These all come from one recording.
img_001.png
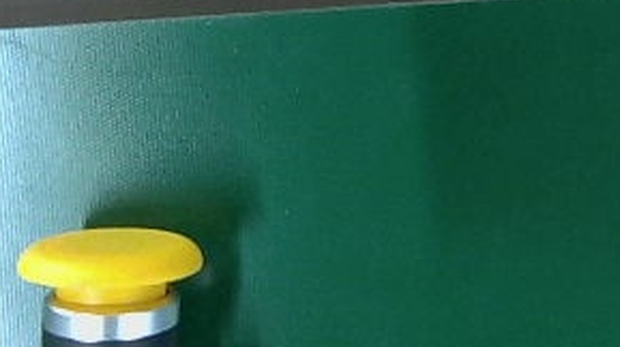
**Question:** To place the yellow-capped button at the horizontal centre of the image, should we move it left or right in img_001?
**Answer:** right

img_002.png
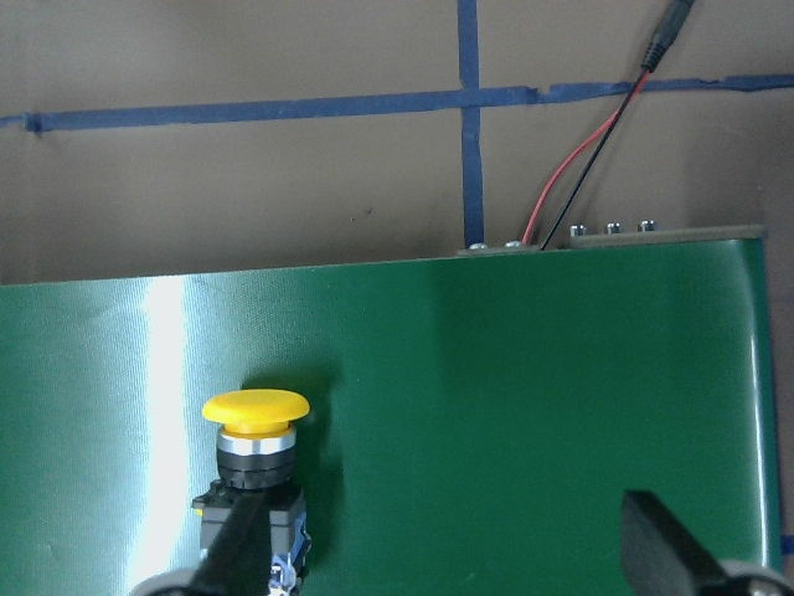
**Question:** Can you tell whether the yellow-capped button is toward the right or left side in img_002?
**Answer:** left

